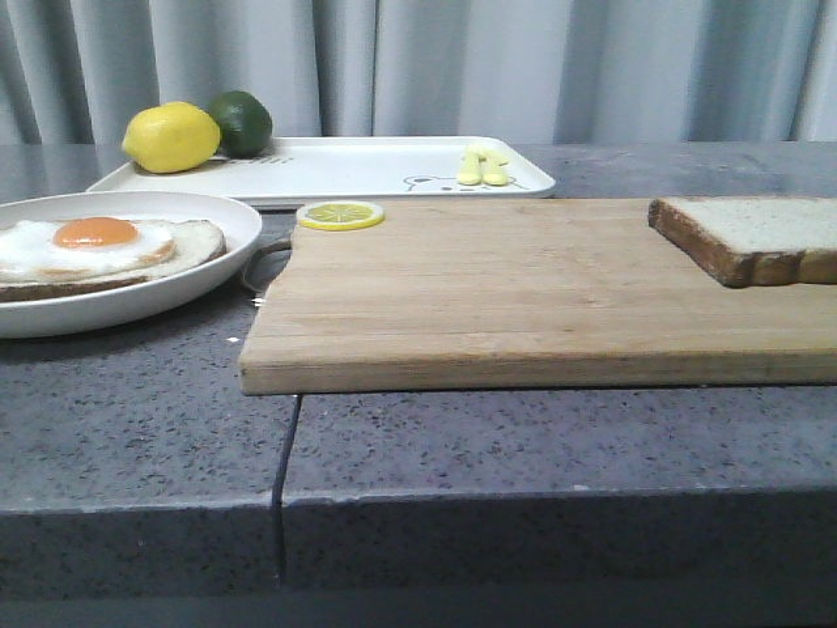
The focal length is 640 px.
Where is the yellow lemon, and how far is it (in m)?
(164, 138), 0.583 m
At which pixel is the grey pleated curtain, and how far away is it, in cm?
(73, 72), 85.2 cm
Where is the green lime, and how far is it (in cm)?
(245, 124), 65.0 cm
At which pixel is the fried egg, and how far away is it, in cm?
(68, 246), 33.9 cm
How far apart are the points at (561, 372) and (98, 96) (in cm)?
73.4
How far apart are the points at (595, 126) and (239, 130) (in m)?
0.484
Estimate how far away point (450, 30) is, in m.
0.799
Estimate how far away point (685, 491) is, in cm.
21.0
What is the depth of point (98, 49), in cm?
75.6
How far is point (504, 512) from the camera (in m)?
0.210
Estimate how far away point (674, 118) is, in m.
0.805
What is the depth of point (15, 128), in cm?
77.5
